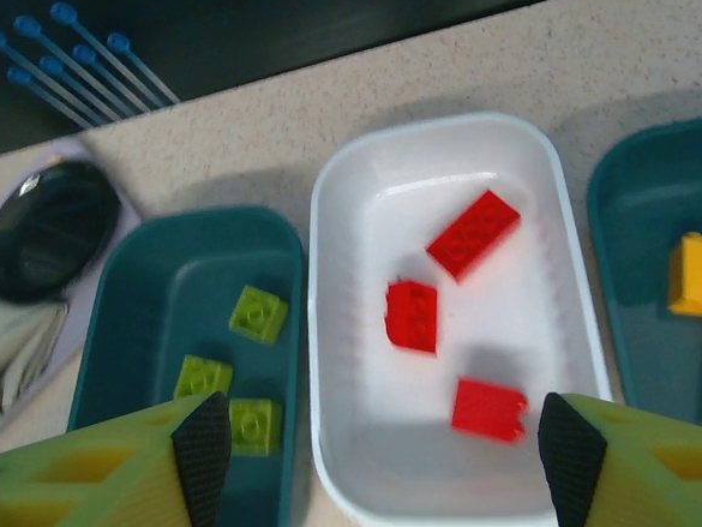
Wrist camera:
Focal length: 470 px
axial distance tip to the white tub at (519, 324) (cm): 19.6
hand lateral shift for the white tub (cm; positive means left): -9.5
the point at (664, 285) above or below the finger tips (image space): above
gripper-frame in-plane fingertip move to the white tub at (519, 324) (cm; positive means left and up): (-9.5, -12.0)
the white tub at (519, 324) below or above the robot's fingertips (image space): above
